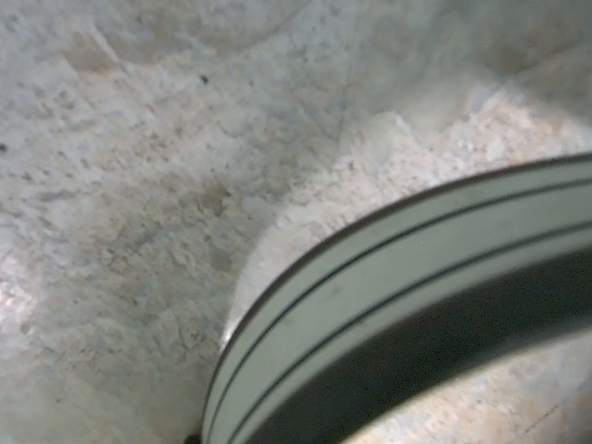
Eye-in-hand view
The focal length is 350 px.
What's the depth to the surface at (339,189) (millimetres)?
87
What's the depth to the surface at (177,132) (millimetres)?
69
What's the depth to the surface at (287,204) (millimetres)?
83
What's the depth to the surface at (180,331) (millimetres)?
80
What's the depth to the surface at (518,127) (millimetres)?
101
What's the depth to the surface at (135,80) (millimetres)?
64
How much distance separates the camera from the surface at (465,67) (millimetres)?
91
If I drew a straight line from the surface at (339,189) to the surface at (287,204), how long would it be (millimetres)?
13
